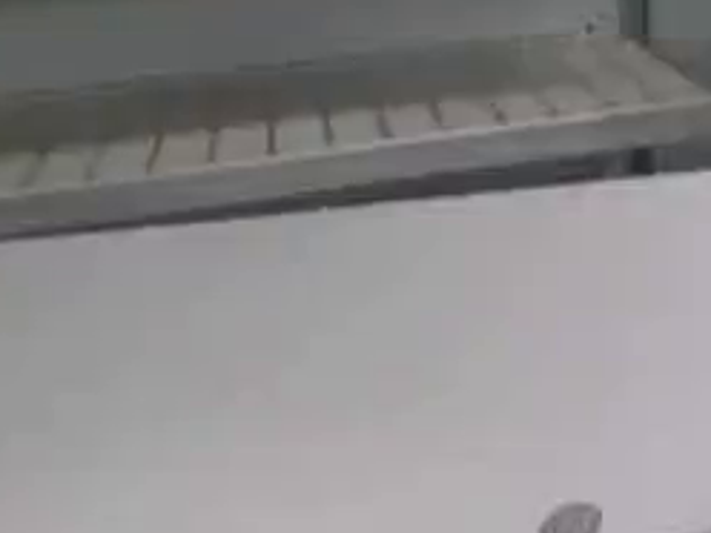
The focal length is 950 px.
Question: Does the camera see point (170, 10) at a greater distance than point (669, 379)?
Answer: Yes.

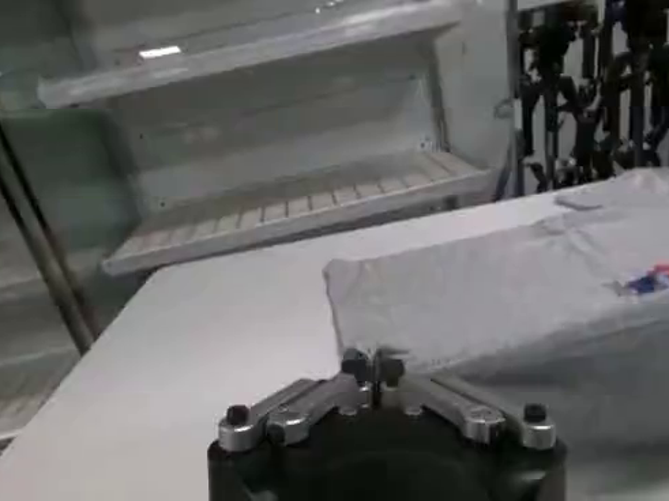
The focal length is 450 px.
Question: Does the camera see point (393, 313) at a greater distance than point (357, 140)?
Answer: No.

